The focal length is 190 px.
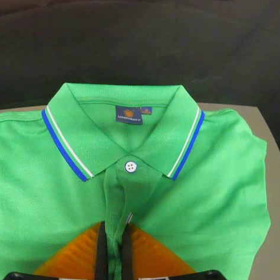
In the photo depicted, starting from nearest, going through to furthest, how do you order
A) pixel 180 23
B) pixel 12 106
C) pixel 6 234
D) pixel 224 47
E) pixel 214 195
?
pixel 6 234 < pixel 214 195 < pixel 180 23 < pixel 224 47 < pixel 12 106

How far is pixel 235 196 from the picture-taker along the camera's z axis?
0.146m

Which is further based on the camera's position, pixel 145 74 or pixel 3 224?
pixel 145 74

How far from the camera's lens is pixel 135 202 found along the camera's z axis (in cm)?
13.4

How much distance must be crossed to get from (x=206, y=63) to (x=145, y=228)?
0.608m

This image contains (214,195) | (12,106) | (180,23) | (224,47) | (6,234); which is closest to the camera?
(6,234)

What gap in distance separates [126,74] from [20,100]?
39.3 centimetres

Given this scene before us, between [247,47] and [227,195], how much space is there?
615 mm

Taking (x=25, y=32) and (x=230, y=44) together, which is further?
(x=230, y=44)

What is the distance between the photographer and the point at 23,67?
0.450m

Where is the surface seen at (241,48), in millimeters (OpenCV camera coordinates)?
(354, -353, 491)

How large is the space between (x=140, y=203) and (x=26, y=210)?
87mm

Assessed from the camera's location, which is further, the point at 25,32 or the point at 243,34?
the point at 243,34

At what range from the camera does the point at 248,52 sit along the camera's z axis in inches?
19.92

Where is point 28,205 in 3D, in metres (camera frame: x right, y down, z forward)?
(-0.083, 0.056, 0.117)

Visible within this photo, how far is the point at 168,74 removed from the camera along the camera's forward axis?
59.9 cm

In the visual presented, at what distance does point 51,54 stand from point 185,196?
52.5 centimetres

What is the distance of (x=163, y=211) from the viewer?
132 mm

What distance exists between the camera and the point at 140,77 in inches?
23.47

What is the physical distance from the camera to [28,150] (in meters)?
0.141

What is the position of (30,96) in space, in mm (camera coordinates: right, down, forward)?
(-375, -182, 566)

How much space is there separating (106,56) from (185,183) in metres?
0.487

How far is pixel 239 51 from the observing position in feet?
1.658
